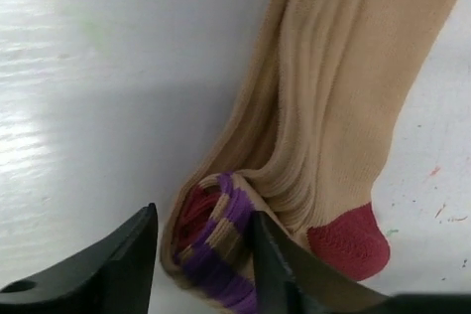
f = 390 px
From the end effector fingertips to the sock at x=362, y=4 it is 100mm.
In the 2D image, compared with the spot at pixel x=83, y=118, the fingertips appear lower.
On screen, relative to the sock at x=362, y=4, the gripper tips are lower.
